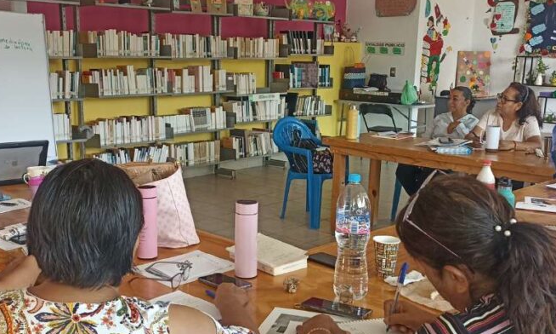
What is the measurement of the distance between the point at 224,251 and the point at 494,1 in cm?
969

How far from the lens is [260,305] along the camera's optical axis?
1653mm

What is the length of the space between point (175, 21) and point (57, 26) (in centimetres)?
154

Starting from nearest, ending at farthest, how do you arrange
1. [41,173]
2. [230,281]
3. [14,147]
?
1. [230,281]
2. [41,173]
3. [14,147]

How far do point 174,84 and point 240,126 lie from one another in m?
1.39

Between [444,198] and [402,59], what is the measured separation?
8.41m

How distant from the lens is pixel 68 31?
18.8ft

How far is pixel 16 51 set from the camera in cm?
518

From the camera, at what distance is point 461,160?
4340mm

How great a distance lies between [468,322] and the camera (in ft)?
3.57

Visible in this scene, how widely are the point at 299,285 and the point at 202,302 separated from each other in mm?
316

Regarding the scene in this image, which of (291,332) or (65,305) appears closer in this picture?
(65,305)

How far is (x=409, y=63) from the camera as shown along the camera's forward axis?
9.24 meters

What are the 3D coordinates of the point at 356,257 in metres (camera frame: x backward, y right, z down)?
(-1.89, 0.23, 0.27)

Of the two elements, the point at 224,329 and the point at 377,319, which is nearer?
the point at 224,329

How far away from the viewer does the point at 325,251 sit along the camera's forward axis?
2111 millimetres

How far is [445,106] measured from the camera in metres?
9.19

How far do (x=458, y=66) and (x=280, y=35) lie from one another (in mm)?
3611

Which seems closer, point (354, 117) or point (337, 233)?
point (337, 233)

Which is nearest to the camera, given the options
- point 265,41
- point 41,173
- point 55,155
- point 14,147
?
point 41,173

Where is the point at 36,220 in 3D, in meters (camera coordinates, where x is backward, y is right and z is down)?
(-1.15, -0.46, 0.10)

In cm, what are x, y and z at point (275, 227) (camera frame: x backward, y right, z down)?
(-530, -3, 52)

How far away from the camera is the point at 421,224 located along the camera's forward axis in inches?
47.5
